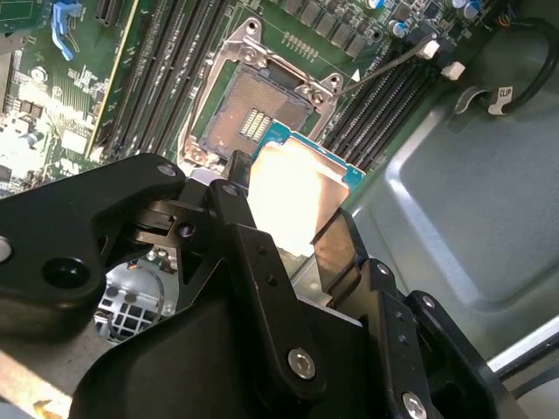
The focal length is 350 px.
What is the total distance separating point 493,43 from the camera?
18.9 centimetres

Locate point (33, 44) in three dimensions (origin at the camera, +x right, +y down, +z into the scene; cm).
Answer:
(-13.4, -9.0, 18.7)

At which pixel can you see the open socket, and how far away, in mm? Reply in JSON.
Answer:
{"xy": [252, 113], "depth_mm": 210}

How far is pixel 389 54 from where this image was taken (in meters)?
0.194

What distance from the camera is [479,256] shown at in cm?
14.8

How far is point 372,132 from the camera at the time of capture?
0.711 ft

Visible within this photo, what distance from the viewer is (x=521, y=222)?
137mm

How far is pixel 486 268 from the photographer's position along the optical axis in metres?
0.142

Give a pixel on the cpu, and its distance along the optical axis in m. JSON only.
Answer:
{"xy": [293, 197], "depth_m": 0.144}

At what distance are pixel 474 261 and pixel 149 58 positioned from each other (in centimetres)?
19.3

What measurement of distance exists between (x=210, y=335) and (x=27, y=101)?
21.1cm

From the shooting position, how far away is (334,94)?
205mm

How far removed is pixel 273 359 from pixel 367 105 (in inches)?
7.27

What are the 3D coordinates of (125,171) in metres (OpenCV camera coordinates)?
(-0.040, -0.010, 0.091)

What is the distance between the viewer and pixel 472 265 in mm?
149

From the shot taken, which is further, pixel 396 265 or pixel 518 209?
pixel 396 265

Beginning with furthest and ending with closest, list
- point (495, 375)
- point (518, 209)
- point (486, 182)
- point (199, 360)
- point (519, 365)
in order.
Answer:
point (486, 182)
point (518, 209)
point (519, 365)
point (495, 375)
point (199, 360)

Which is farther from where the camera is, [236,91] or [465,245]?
[236,91]
